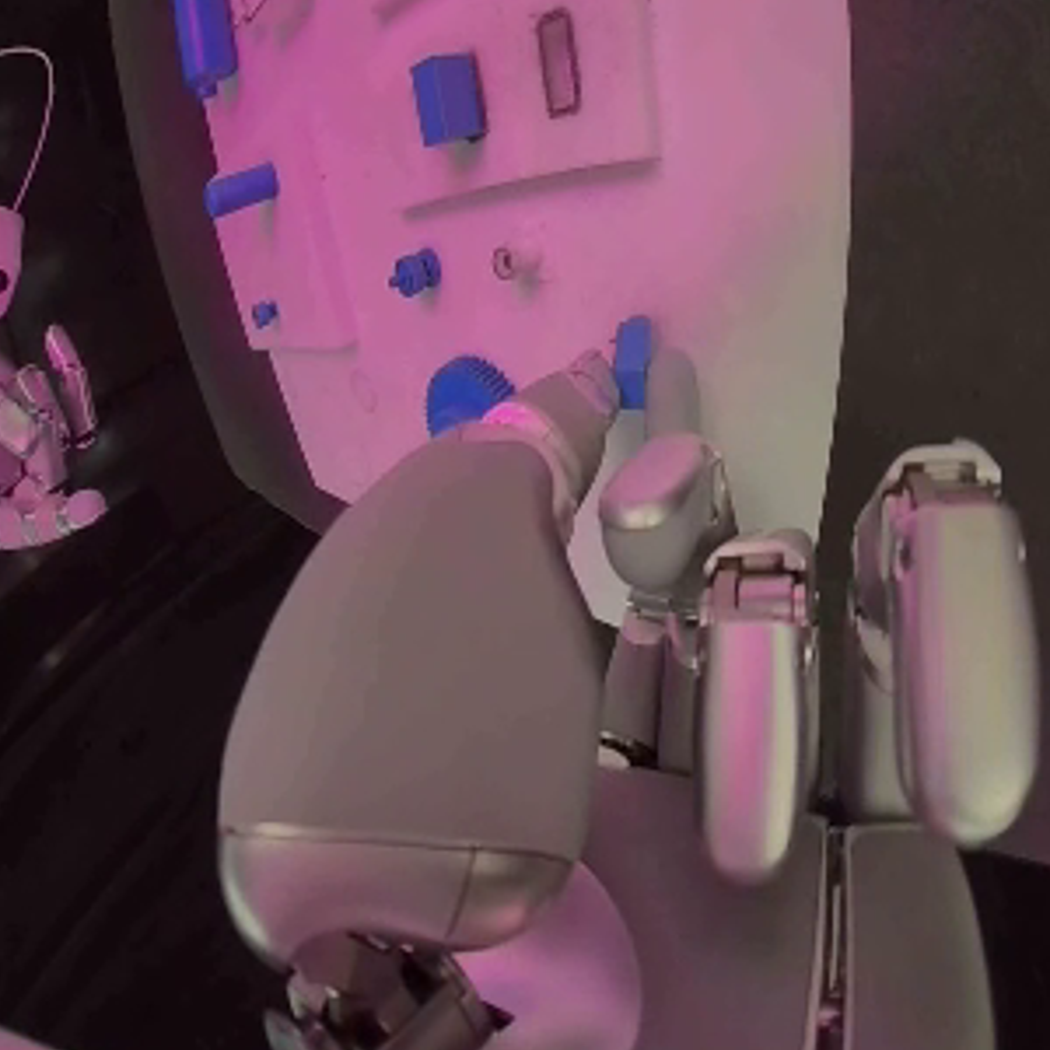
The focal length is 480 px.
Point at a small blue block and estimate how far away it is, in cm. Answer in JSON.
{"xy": [446, 85], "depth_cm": 12.1}
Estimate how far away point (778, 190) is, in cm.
10.8
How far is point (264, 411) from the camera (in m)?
0.38
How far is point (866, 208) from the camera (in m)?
0.10
